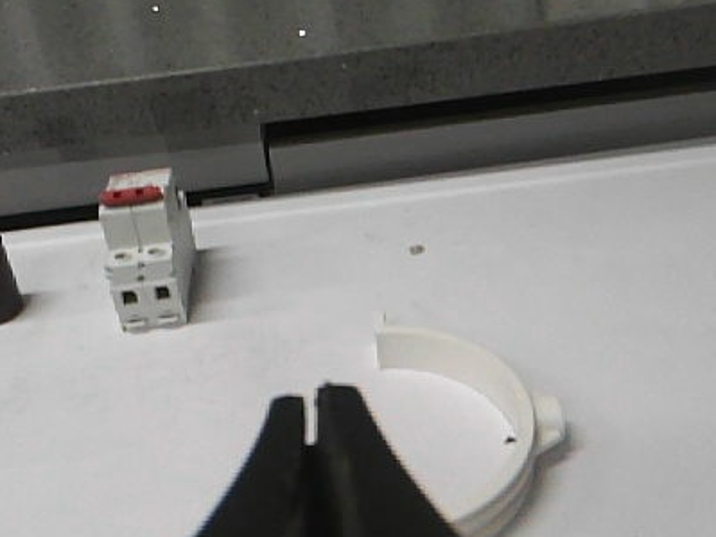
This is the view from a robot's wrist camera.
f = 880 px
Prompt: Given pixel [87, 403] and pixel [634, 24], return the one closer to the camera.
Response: pixel [87, 403]

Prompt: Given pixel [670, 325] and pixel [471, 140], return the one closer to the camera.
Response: pixel [670, 325]

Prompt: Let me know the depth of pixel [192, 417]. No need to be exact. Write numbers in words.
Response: forty-one centimetres

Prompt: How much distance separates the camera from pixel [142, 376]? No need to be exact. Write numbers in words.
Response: forty-four centimetres

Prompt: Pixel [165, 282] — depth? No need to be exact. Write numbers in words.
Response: forty-six centimetres

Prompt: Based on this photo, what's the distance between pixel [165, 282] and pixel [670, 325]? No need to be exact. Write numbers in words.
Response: twenty-five centimetres

